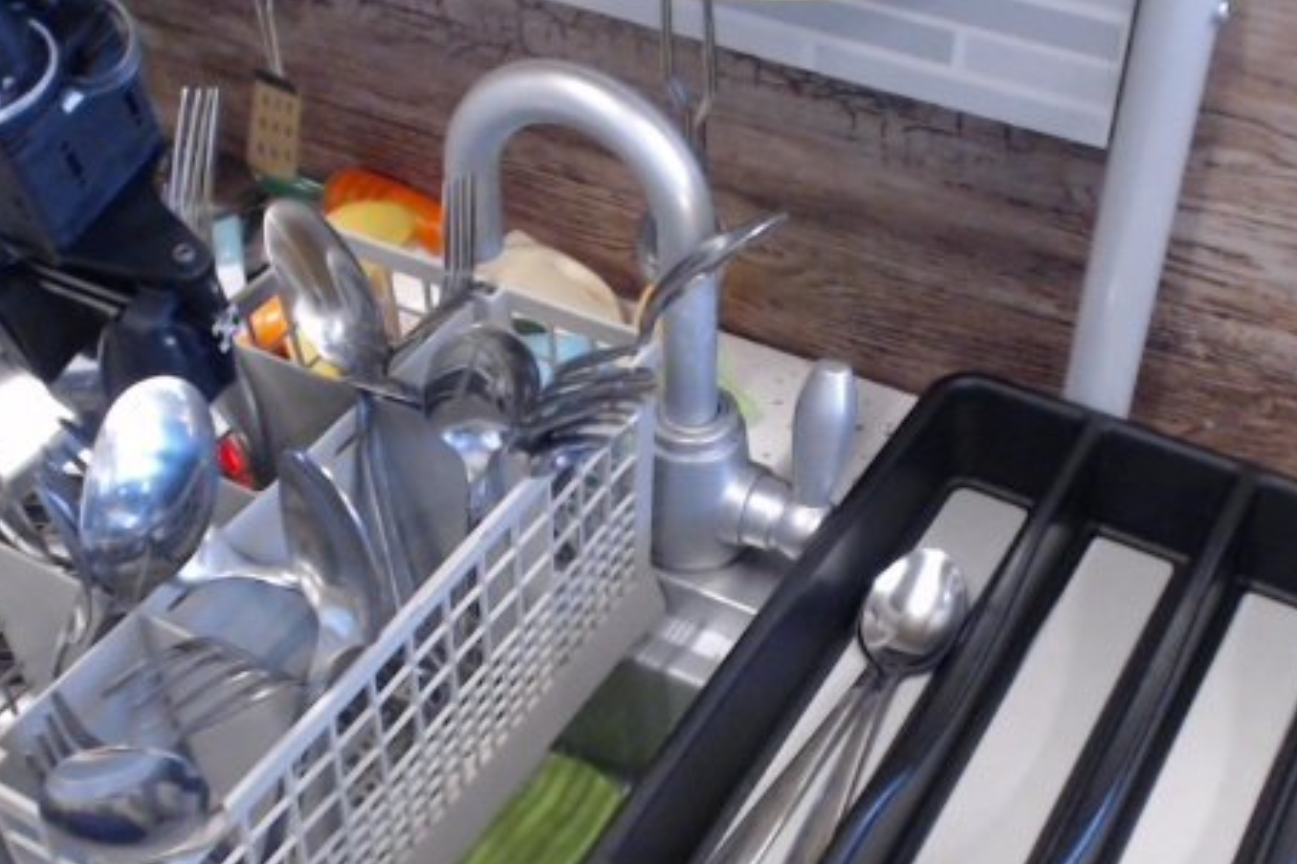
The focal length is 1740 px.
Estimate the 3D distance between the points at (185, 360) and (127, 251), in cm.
3.4
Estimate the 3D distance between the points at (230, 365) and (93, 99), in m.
0.085
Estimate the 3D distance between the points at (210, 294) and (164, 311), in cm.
1.3
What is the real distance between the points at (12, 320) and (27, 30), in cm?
9.7
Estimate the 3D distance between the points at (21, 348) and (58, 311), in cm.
1.6
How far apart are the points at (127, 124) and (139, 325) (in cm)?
5.2
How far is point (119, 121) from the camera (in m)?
0.444
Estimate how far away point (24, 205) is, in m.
0.431
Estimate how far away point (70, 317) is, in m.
0.509
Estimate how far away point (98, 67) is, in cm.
43.1
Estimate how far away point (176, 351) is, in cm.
45.8
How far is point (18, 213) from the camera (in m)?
0.436
